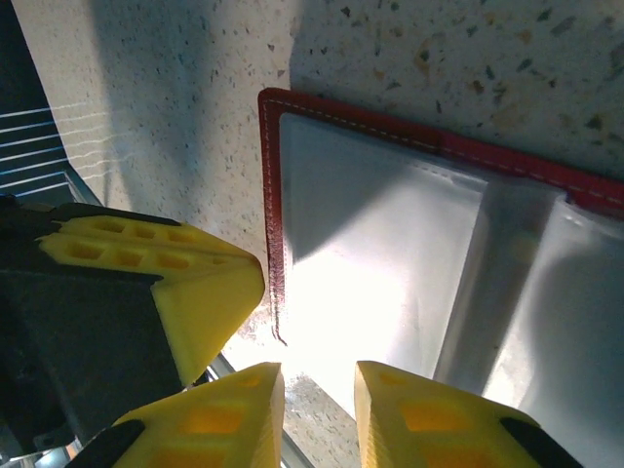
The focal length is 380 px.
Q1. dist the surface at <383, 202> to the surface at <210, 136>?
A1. The distance separating the surface at <383, 202> and the surface at <210, 136> is roughly 9.8 centimetres.

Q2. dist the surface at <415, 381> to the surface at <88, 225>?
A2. The distance separating the surface at <415, 381> and the surface at <88, 225> is roughly 10.8 centimetres.

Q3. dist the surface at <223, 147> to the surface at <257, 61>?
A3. The distance separating the surface at <223, 147> and the surface at <257, 61> is roughly 4.5 centimetres.

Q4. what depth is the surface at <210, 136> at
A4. The depth of the surface at <210, 136> is 15.9 centimetres.

